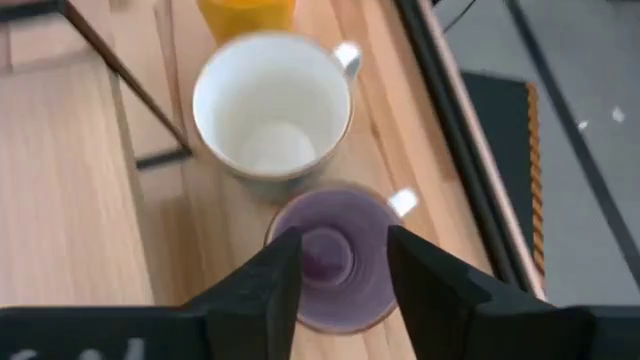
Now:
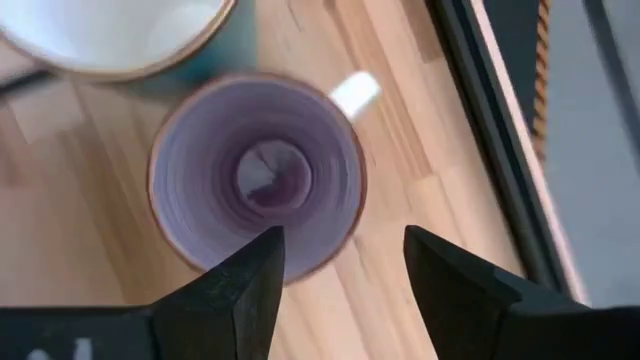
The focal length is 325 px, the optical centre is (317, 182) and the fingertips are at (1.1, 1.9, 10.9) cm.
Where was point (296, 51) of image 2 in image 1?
[347, 165]
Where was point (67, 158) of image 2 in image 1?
[163, 221]
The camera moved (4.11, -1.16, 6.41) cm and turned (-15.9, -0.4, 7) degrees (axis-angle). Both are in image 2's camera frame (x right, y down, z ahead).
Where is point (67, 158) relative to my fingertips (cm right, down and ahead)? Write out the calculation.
In image 1: (163, 221)
Lens distortion: small
Corrected for the turn = (163, 221) rotated by (15.9, 0.4, -7) degrees = (167, 149)
Parallax in x = 167 - 67 = 100 px
Pixels from centre = 167 - 317 = -150 px
Depth = (focal length * move right - pixels from centre * move ahead) / parallax = (325 * 4.11 - (-150) * 6.41) / 100 = (1335.75 - (-961.5)) / 100 = 2297.25 / 100 = 23.0 cm
Right of the camera: about -17.9 cm
Down from the camera: about -1.7 cm
Offset = (right, down, depth) - fingertips = (-17.9, -1.7, 23.0) - (1.1, 1.9, 10.9) = (-19.0, -3.6, 12.1) cm
Between the fingers? no
